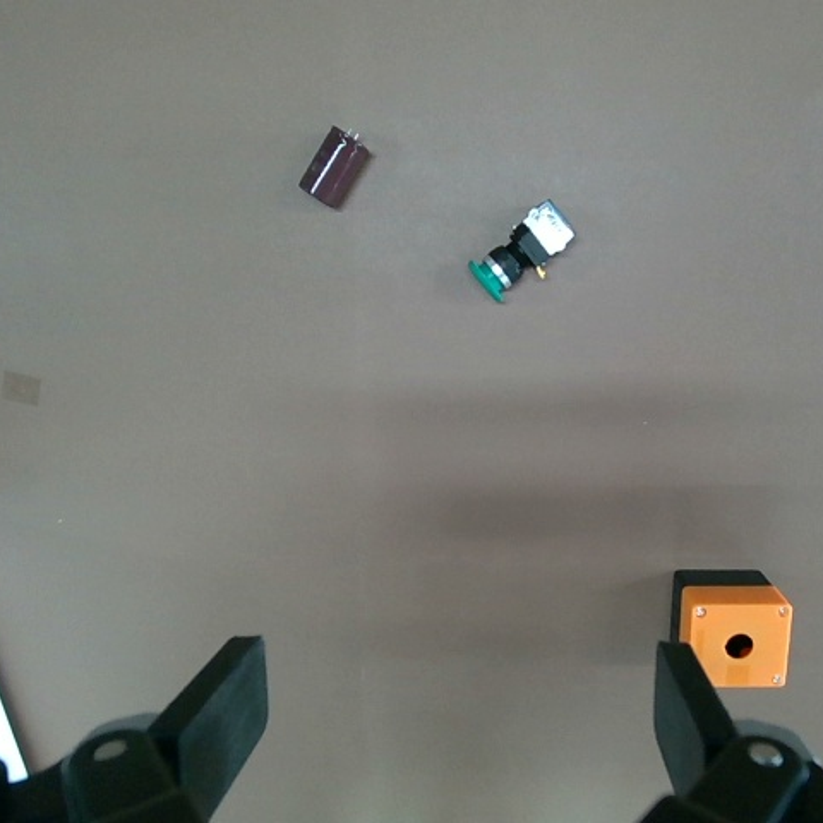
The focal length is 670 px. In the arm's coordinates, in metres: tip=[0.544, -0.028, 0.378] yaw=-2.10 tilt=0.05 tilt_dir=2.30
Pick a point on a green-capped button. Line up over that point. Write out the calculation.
Green-capped button: pixel (520, 256)
Spot straight below the gripper: (499, 409)
Gap right in the picture: about 0.018 m
Gap up in the picture: about 0.120 m
Picture right, in the arm's axes = (cos(yaw), sin(yaw)) = (cos(-2.10), sin(-2.10)) = (-0.505, -0.863)
Picture up, in the arm's axes = (-sin(yaw), cos(yaw)) = (0.863, -0.505)
Move = gap right * picture right + gap up * picture up = 0.018 * (-0.505, -0.863) + 0.120 * (0.863, -0.505) = (0.094, -0.076) m
Target = tip + move = (0.544, -0.028) + (0.094, -0.076) = (0.638, -0.104) m
Length of the move = sqrt(0.094^2 + (-0.076)^2) = 0.121 m
Lined up to begin with (within 0.02 m)? 0.121 >= 0.02, so no
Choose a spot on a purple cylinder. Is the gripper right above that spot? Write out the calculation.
Purple cylinder: pixel (335, 165)
Spot straight below the gripper: (499, 409)
Gap right in the picture: about -0.117 m
Gap up in the picture: about 0.186 m
Picture right, in the arm's axes = (cos(yaw), sin(yaw)) = (cos(-2.10), sin(-2.10)) = (-0.505, -0.863)
Picture up, in the arm's axes = (-sin(yaw), cos(yaw)) = (0.863, -0.505)
Move = gap right * picture right + gap up * picture up = -0.117 * (-0.505, -0.863) + 0.186 * (0.863, -0.505) = (0.220, 0.007) m
Target = tip + move = (0.544, -0.028) + (0.220, 0.007) = (0.764, -0.021) m
Length of the move = sqrt(0.220^2 + 0.007^2) = 0.220 m
Lined up (within 0.02 m)? 0.220 >= 0.02, so no
